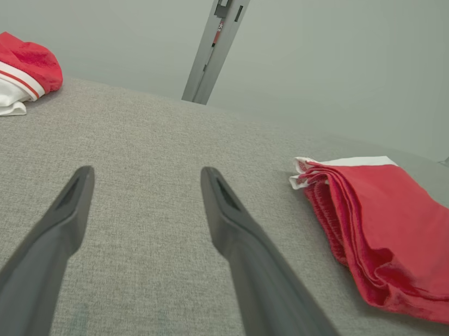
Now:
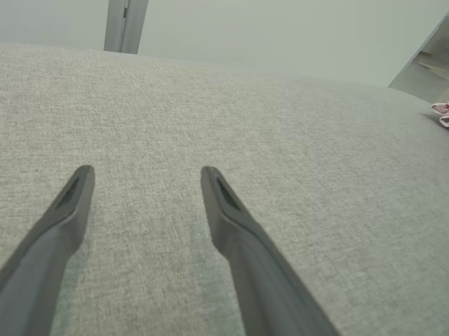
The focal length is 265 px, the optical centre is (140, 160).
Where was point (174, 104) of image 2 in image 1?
[232, 139]
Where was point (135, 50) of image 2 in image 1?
[205, 100]
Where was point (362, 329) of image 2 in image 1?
[306, 248]
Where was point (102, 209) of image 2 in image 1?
[194, 176]
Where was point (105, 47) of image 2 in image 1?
[183, 95]
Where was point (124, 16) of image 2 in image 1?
[203, 70]
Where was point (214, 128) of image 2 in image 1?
[253, 155]
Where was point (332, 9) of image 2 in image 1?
[385, 83]
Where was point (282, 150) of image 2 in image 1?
[292, 174]
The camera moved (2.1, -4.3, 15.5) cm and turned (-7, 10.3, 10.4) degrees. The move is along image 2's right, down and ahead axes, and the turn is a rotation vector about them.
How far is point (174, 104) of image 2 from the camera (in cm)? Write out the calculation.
In image 1: (232, 139)
Lens distortion: small
Corrected for the turn = (232, 139) rotated by (7, -10.3, -10.4) degrees = (175, 96)
Shift in y = 96 - 104 = -8 px, too small to triangulate
Depth by eye ≈ 19.6 cm
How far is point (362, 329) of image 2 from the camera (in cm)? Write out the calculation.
In image 1: (306, 248)
Lens distortion: too large to triangulate
Depth by eye ≈ 9.9 cm
